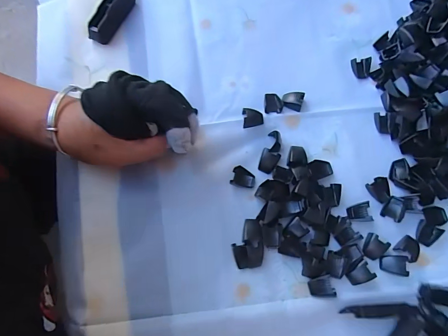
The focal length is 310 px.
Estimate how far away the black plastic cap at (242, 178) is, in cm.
30.7
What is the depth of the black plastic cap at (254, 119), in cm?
32.4
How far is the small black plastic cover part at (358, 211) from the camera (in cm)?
30.0
